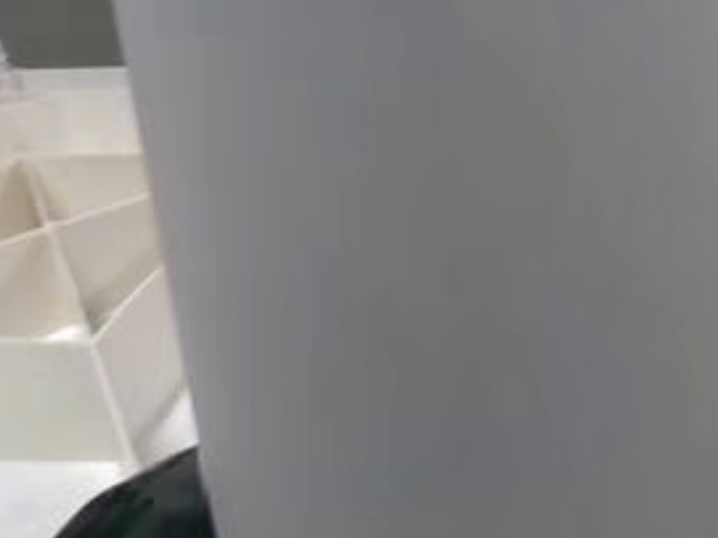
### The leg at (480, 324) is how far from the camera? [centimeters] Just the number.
5.7

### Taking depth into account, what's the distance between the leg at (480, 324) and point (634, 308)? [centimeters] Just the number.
0.9

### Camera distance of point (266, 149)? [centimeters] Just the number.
5.9

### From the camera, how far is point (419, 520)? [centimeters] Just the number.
6.0

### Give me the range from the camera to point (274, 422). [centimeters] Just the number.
6.4

